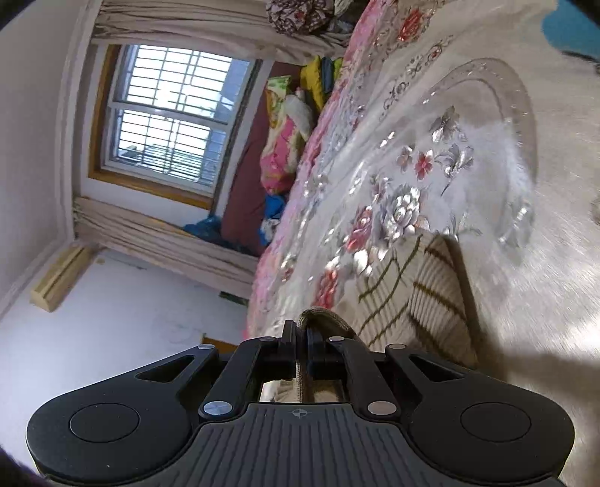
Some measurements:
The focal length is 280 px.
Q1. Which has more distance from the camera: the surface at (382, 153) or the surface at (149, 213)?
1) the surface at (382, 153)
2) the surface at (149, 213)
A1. 2

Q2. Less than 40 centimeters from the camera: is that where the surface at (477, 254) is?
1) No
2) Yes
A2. 2

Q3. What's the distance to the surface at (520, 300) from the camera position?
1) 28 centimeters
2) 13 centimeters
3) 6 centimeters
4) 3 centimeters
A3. 2

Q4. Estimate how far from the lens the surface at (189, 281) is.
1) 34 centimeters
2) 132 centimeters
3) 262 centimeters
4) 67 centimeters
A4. 3

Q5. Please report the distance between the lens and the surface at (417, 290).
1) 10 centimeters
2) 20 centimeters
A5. 2

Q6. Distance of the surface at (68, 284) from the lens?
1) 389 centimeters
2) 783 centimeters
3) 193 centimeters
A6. 3

